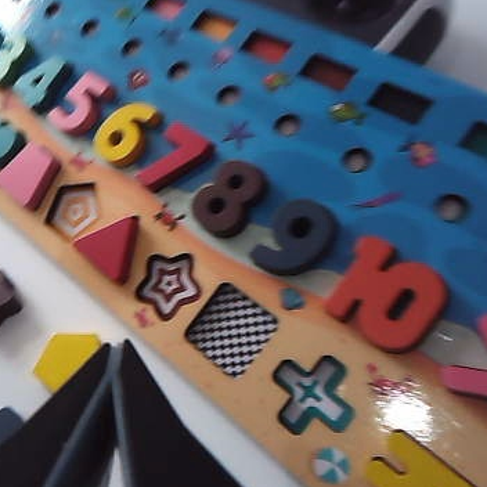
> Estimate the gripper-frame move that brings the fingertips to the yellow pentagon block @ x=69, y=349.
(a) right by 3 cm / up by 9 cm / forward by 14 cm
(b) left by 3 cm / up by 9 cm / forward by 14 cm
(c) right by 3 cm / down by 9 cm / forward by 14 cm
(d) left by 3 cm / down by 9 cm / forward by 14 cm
d
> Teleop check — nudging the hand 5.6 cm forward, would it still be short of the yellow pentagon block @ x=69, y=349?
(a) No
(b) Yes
b
